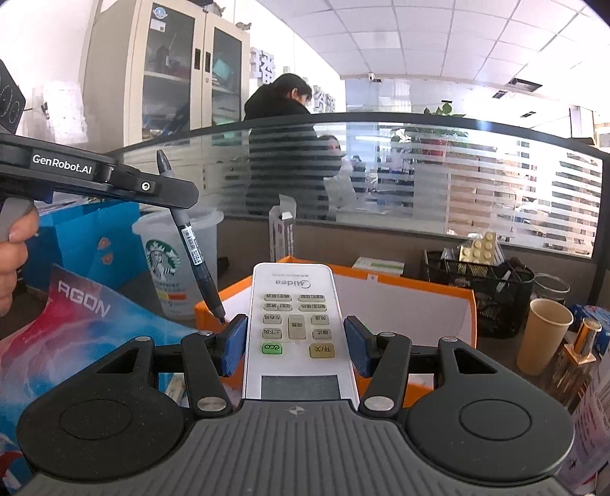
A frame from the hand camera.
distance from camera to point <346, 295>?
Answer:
414 millimeters
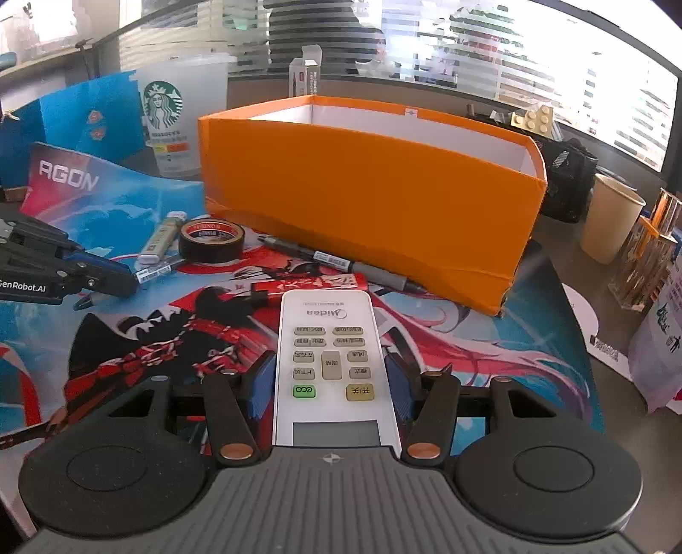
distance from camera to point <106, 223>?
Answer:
304 millimeters
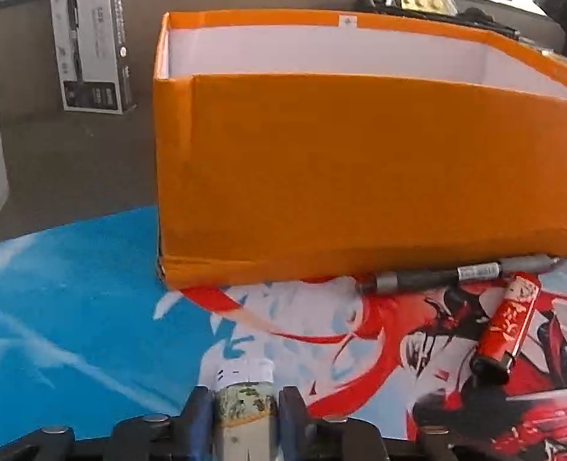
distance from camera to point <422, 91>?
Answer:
177 millimeters
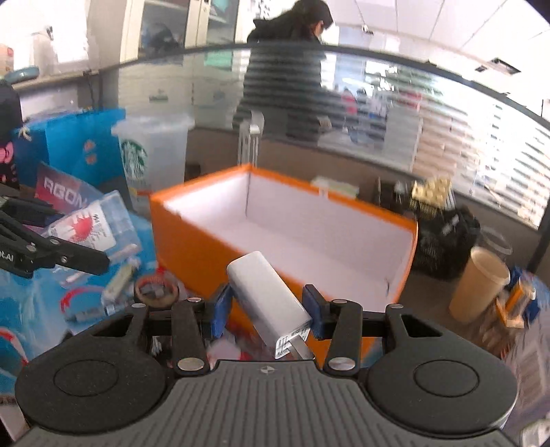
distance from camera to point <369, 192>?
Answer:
473 millimeters
